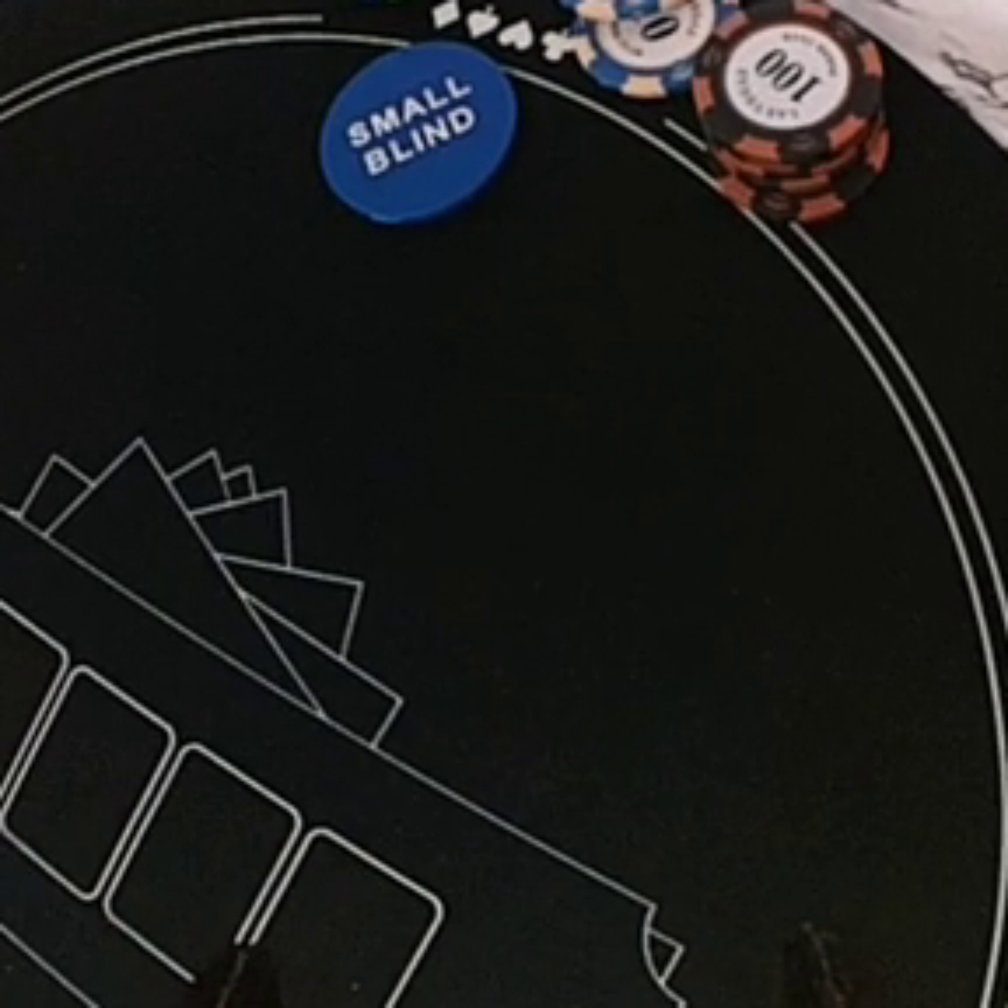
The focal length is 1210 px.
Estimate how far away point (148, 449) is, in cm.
27.5
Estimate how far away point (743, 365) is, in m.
0.242
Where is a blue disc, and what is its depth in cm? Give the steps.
Location: (418, 134)
Edge pixels: (348, 204), (491, 61)
Size in the image = sqrt((491 - 348)^2 + (204 - 61)^2) = 202 px
True size: about 4.8 cm
Depth = focal length * true size / size in the image = 1210 * 4.8 / 202 = 28.8 cm
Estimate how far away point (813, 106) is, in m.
0.237
